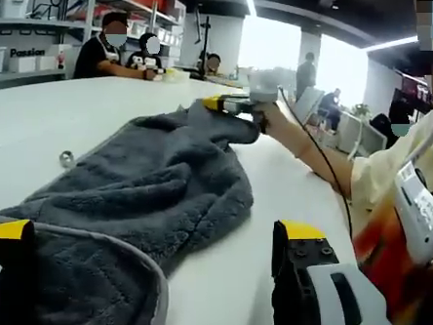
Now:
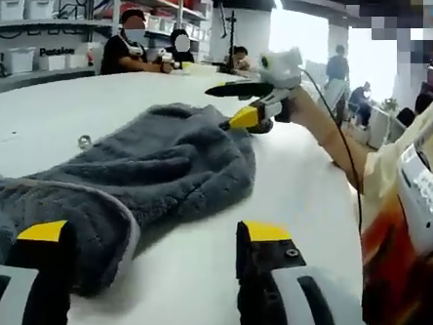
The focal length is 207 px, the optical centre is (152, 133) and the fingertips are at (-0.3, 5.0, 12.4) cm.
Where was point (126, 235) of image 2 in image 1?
[154, 289]
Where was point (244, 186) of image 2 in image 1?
[247, 208]
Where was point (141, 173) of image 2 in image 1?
[141, 201]
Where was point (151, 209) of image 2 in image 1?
[166, 248]
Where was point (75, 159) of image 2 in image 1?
[59, 183]
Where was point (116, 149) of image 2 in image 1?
[104, 170]
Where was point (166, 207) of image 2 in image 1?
[179, 243]
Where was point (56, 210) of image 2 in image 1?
[61, 266]
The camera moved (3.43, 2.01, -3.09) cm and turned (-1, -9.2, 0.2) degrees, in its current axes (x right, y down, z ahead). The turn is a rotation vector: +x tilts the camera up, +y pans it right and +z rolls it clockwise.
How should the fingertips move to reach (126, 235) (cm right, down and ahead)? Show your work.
Match in image 1: (154, 289)
Lens distortion: significant, but it mostly cancels in the depth
Without the rotation = (154, 289) rotated by (1, 9.2, -0.2) degrees = (188, 286)
Disparity in x = 188 - 126 = 62 px
Pixels from centre = 188 - 152 = 36 px
Depth = (focal length · move right - pixels from centre · move ahead) / disparity = (207 · 3.43 - 36 · (-3.09)) / 62 = (710.01 - (-111.24)) / 62 = 821.25 / 62 = 13.2 cm
Right of the camera ≈ -1.8 cm
Down from the camera ≈ 7.1 cm
From the fingertips = (right, down, depth) - fingertips = (-1.8, 7.1, 13.2) - (-0.3, 5.0, 12.4) = (-1.5, 2.1, 0.8) cm
Between the fingers? no
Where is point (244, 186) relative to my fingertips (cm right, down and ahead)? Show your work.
Match in image 1: (247, 208)
Lens distortion: too large to triangulate
Depth by eye ≈ 21.7 cm
Right of the camera ≈ 10.6 cm
Down from the camera ≈ 6.1 cm
From the fingertips = (right, down, depth) - fingertips = (10.6, 6.1, 21.7) - (-0.3, 5.0, 12.4) = (10.9, 1.1, 9.3) cm
Between the fingers? no
